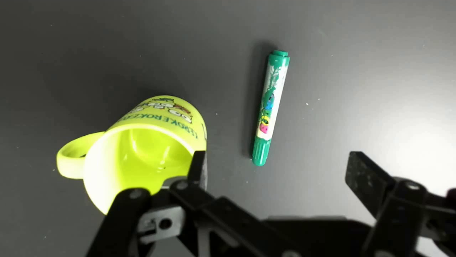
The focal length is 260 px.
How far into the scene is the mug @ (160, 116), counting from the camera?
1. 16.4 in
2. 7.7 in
2
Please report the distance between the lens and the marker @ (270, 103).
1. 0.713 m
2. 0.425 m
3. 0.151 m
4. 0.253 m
4
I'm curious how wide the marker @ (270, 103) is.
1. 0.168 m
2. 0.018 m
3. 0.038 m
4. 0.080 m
2
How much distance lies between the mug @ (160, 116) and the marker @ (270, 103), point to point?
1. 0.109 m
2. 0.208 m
1
